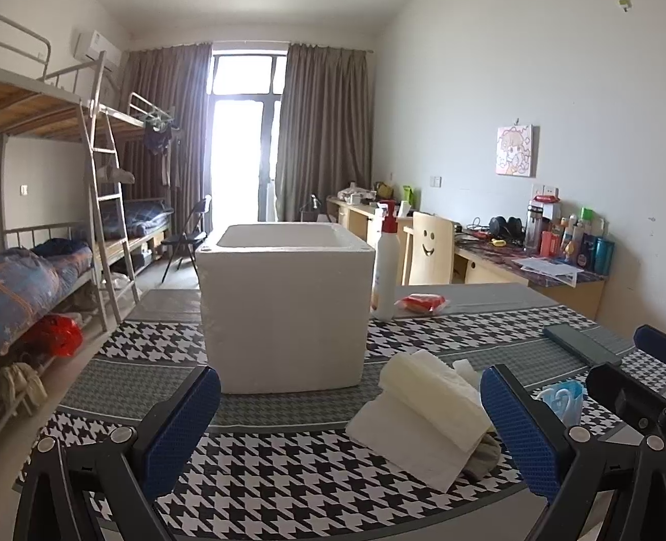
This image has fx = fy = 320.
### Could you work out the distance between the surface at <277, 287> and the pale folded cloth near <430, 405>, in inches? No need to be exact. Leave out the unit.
7

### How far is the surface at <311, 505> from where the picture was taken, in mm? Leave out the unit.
192

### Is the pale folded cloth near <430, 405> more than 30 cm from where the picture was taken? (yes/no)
No.

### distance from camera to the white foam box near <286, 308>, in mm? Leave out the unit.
298

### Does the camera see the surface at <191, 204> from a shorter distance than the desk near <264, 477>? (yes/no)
No.

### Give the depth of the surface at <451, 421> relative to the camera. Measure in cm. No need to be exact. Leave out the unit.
23

